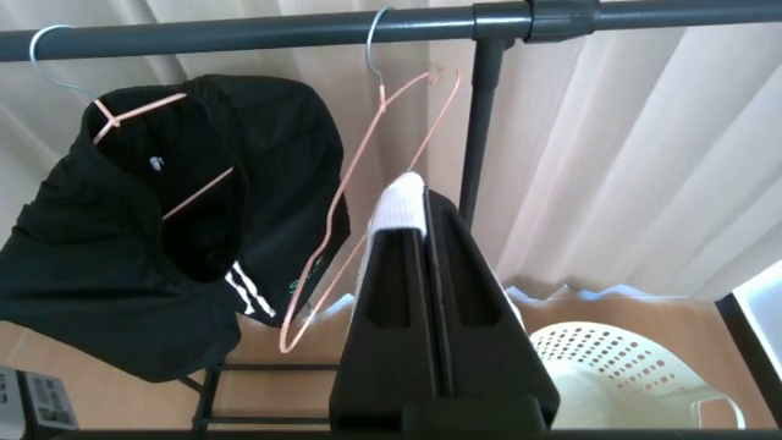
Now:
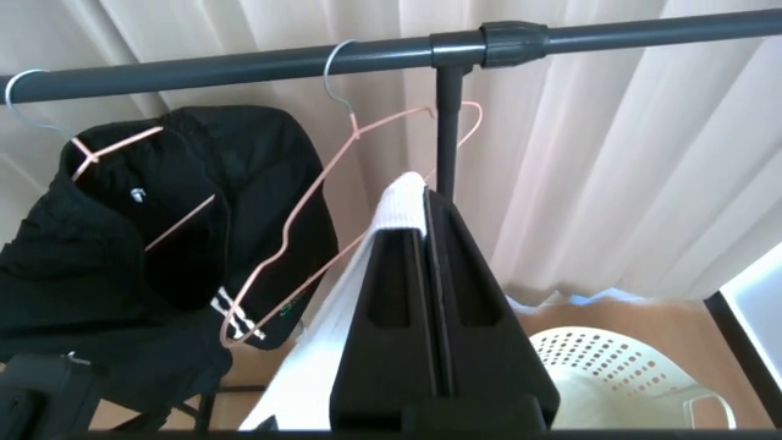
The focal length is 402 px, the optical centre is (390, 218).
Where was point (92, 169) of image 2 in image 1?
[113, 133]
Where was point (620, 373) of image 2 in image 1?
[627, 371]
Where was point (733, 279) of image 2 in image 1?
[747, 282]
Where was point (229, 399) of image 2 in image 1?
[233, 377]
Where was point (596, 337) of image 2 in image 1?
[606, 334]
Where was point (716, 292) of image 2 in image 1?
[728, 294]
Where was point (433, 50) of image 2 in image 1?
[476, 21]
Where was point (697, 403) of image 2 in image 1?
[705, 404]
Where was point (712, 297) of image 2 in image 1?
[724, 299]
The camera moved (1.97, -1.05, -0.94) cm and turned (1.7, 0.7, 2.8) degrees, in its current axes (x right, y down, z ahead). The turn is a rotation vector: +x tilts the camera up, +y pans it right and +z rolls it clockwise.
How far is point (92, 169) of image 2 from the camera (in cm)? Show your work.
Match in image 1: (113, 133)
Lens distortion: small
Corrected for the turn = (113, 133) rotated by (-1.7, -0.7, -2.8) degrees = (104, 158)
Disparity in x = 104 − 92 = 12 px
Pixels from centre = 104 − 390 = -286 px
Depth = (focal length × move right − pixels from centre × move ahead) ÷ disparity = (402 × 1.97 − (-286) × (-0.94)) ÷ 12 = (791.94 − 268.84) ÷ 12 = 523.1 ÷ 12 = 43.6 cm
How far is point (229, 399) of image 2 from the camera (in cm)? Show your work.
Match in image 1: (233, 377)
Lens distortion: small
Corrected for the turn = (233, 377) rotated by (-1.7, -0.7, -2.8) degrees = (234, 400)
Disparity in x = 234 − 229 = 5 px, too small to triangulate
Estimated depth ≈ 134.8 cm
